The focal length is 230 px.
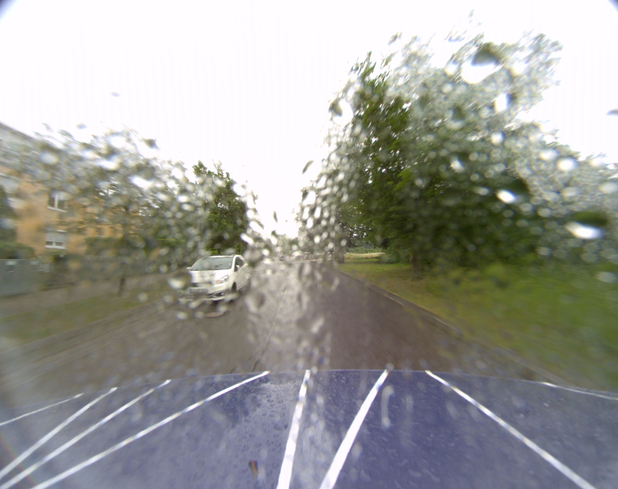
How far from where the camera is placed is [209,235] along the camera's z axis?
540 inches

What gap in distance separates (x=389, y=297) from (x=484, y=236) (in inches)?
149

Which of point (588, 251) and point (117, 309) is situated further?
point (588, 251)

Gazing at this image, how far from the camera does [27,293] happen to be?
8.43 meters

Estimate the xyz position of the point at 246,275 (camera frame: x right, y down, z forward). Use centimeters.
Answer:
(-249, 125, 930)

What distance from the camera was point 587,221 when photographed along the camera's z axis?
8.80m

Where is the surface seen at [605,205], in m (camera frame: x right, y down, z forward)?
(10.80, -1.40, 8.52)

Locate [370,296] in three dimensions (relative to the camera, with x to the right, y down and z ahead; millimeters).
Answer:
(2123, 1804, 7966)

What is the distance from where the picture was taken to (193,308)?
6986mm

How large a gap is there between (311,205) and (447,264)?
13.8 metres

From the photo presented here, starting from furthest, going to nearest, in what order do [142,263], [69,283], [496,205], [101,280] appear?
1. [142,263]
2. [101,280]
3. [69,283]
4. [496,205]

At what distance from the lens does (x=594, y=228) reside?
843 centimetres

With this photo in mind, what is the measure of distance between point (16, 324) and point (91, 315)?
46.2 inches

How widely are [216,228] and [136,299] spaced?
20.3 feet

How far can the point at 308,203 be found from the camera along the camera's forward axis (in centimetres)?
2192

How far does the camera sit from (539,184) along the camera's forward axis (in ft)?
19.1

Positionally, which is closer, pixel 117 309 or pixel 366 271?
pixel 117 309

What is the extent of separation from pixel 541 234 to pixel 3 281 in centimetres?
1919

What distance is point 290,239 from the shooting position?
215ft

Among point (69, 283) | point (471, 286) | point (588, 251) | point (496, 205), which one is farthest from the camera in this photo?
point (69, 283)

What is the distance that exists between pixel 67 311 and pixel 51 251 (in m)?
15.0

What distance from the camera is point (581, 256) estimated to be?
8.35 meters

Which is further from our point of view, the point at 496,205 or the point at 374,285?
the point at 374,285
